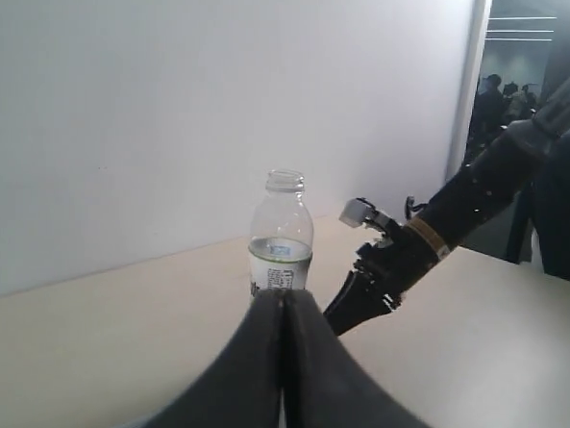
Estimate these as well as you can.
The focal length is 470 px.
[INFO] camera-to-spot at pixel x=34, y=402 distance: 44.0 cm.
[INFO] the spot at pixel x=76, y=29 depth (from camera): 58.1 cm.
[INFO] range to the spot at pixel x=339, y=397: 7.3 cm.
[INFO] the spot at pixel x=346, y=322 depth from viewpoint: 49.2 cm.
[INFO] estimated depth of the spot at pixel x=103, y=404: 44.5 cm.
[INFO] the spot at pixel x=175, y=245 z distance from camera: 78.0 cm.
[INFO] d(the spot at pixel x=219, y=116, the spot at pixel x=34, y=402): 47.7 cm.
